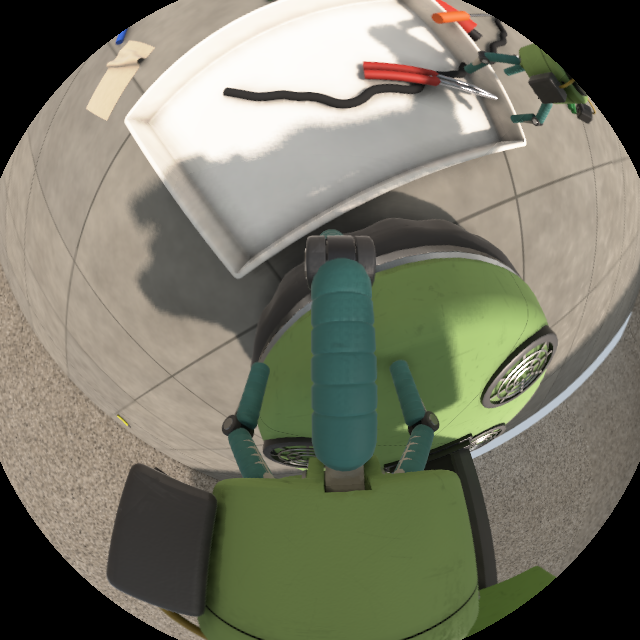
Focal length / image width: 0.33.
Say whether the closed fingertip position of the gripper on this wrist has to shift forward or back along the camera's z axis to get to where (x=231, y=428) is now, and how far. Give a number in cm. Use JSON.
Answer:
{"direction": "back", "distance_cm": 3.0}

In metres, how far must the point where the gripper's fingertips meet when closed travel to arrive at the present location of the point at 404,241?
0.142

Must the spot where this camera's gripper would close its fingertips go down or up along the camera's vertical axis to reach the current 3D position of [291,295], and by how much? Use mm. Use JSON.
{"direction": "up", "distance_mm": 38}

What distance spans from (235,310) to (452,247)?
1.288 ft

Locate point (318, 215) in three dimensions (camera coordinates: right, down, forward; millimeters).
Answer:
(-2, -153, 283)

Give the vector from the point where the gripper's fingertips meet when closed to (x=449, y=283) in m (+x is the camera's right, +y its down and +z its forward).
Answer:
(0.101, -0.040, 0.021)

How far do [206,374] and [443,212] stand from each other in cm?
69.0

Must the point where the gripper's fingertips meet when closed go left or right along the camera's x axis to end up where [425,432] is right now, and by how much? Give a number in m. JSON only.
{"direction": "right", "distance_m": 0.051}

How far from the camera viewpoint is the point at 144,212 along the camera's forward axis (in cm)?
27.7

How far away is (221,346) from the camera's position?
1.544 ft

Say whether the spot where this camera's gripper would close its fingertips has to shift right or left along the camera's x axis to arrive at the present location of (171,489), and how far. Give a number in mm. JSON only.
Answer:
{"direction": "left", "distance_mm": 38}

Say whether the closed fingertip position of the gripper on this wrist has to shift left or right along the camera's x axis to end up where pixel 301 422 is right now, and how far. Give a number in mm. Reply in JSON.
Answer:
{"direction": "left", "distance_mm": 27}

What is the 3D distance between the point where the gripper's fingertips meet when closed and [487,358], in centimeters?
16.1

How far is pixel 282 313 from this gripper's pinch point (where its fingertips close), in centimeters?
13.1

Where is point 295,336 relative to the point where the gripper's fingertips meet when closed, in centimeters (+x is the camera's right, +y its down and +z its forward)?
(-3.0, 0.6, 7.2)

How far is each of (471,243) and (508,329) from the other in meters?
0.113

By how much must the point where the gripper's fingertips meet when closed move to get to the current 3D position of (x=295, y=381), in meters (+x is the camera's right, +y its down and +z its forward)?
(-0.029, 0.046, 0.055)

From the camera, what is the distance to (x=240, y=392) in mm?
579

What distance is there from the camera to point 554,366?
0.582m

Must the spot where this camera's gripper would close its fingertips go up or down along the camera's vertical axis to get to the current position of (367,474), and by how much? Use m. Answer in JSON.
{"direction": "down", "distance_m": 0.022}
